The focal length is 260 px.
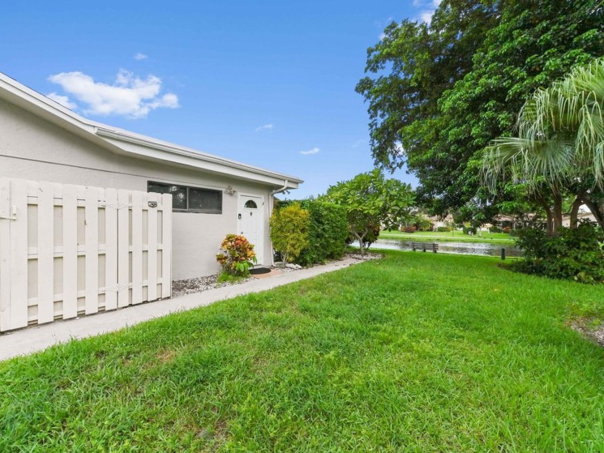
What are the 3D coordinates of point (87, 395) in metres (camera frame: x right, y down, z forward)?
(-1.70, 1.33, 2.01)

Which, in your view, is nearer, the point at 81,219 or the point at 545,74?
the point at 81,219

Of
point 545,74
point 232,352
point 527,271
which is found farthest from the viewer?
point 527,271

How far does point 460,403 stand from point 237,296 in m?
3.58

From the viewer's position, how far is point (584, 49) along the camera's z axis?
6383mm

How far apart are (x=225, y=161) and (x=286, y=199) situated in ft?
10.2

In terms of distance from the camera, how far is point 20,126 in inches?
153

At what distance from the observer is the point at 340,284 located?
5592 millimetres

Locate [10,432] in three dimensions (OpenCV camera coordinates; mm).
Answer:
(-1900, 1340, 1651)

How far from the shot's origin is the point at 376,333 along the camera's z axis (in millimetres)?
3206

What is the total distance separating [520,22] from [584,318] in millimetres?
7914

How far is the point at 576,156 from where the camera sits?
12.6 feet

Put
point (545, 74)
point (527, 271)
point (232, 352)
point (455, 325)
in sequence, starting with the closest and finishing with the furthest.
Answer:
point (232, 352) < point (455, 325) < point (545, 74) < point (527, 271)

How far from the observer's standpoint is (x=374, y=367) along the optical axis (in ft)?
8.18

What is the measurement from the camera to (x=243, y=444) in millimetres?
1665

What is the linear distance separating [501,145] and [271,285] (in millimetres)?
5475

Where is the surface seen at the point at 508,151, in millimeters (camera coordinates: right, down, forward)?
(4088, -1475, 5148)

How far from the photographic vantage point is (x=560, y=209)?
8.44m

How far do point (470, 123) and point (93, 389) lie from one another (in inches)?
392

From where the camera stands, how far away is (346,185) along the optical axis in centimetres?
1072

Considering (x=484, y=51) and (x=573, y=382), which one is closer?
(x=573, y=382)

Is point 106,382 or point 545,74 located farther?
point 545,74

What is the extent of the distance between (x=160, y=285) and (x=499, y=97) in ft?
32.7
